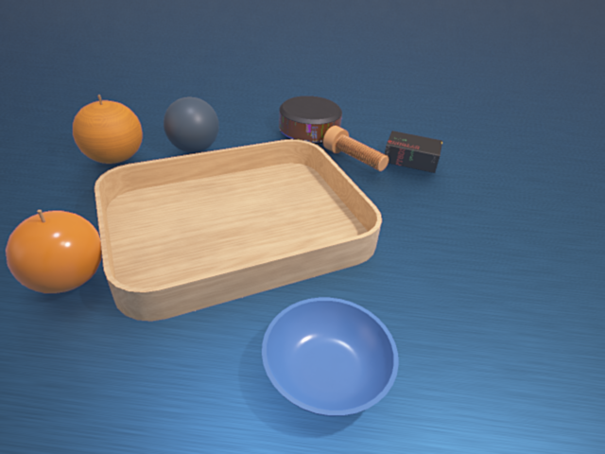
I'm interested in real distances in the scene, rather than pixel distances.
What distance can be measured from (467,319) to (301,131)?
0.314 metres

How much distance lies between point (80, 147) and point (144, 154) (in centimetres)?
7.2

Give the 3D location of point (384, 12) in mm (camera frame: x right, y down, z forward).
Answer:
(229, -599, 1183)

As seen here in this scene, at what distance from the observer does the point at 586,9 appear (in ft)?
4.511

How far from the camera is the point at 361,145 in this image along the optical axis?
51.4 cm

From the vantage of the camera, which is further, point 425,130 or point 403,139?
point 425,130

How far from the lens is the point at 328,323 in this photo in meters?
0.320

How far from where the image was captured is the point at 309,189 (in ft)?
1.548

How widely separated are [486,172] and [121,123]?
0.434m

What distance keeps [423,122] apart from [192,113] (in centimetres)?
34.4

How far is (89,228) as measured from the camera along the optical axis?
334mm

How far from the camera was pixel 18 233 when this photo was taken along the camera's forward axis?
0.311 m

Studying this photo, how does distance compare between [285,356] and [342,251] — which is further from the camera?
[342,251]

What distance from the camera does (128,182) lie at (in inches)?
17.45

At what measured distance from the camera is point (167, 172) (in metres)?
0.456

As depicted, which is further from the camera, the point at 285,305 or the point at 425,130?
the point at 425,130

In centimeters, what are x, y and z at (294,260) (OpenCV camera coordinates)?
(-0.7, 2.8, 34.8)
